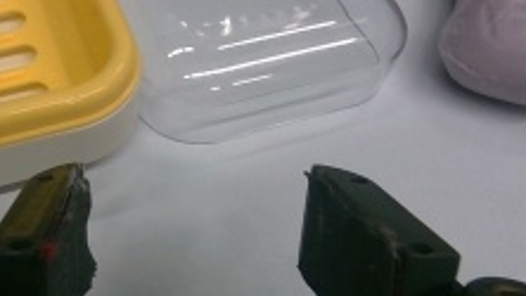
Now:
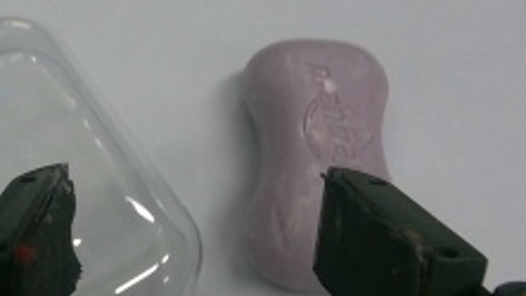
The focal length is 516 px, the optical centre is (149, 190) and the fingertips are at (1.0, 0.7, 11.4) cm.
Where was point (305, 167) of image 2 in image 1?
out of view
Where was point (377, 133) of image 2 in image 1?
out of view
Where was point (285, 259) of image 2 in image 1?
[490, 46]
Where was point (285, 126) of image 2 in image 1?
out of view
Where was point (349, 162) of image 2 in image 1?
out of view
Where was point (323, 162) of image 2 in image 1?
out of view
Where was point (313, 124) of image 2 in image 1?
out of view
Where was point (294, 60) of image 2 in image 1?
out of view
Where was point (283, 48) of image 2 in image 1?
out of view
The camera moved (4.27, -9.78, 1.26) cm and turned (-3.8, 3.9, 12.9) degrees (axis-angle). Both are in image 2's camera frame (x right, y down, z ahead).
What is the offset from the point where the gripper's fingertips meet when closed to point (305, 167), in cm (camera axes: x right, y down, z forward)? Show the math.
Match in image 1: out of view, so can't triangulate
Estimated depth ~ 15.6 cm
Right of the camera = (x - centre x) * depth / focal length = (305 - 149) * 15.6 / 516 = 4.7 cm
Down from the camera = (y - centre y) * depth / focal length = (167 - 190) * 15.6 / 516 = -0.7 cm
Offset = (right, down, depth) - fingertips = (4.7, -0.7, 15.6) - (1.0, 0.7, 11.4) = (3.7, -1.4, 4.2) cm
Between the fingers? no
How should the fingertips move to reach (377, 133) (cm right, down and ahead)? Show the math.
Match in image 1: out of view, so can't triangulate
Estimated depth ~ 16.6 cm
Right of the camera = (x - centre x) * depth / focal length = (377 - 149) * 16.6 / 516 = 7.3 cm
Down from the camera = (y - centre y) * depth / focal length = (133 - 190) * 16.6 / 516 = -1.8 cm
Offset = (right, down, depth) - fingertips = (7.3, -1.8, 16.6) - (1.0, 0.7, 11.4) = (6.3, -2.5, 5.2) cm
Between the fingers? no
